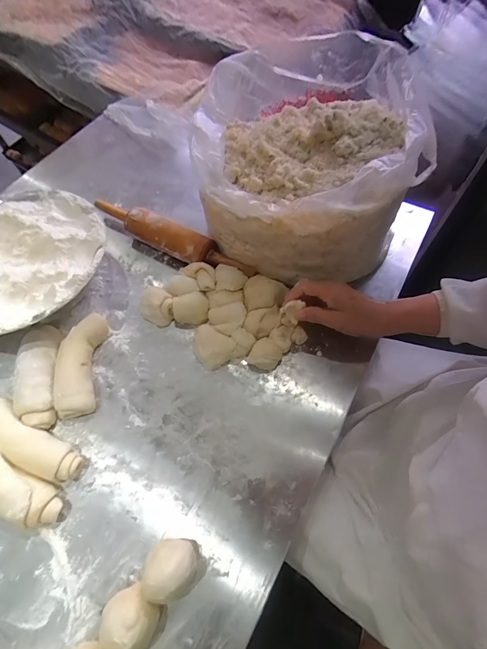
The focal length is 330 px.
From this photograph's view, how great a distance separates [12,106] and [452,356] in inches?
81.84

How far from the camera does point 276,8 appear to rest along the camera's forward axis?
923 mm

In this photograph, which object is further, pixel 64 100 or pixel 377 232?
pixel 64 100

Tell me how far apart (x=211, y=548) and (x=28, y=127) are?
1735mm

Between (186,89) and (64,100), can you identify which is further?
(64,100)

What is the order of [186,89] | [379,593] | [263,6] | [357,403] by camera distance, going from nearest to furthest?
[379,593]
[357,403]
[186,89]
[263,6]

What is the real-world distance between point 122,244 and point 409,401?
55.7 centimetres

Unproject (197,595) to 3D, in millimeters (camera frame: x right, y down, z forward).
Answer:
(-52, 301, 366)

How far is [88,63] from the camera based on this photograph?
0.93 m

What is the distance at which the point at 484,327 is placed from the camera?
0.41 metres

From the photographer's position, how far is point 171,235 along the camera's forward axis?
0.57 m

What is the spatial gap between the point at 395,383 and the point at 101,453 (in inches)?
17.32

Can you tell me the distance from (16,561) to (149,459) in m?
0.18

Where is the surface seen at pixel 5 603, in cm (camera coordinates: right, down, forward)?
(-26.4, 31.0, 36.7)

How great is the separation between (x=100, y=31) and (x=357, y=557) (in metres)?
1.42

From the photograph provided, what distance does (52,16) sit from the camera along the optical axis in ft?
3.32

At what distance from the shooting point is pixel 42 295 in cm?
48.8

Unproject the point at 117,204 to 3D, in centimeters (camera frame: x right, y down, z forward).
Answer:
(-25.5, -24.3, 66.9)

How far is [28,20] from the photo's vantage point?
3.312ft

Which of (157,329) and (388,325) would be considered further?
(157,329)

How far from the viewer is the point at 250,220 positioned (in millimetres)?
446

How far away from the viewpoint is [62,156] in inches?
30.59

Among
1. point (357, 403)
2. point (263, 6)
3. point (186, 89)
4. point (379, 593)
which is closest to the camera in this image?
point (379, 593)
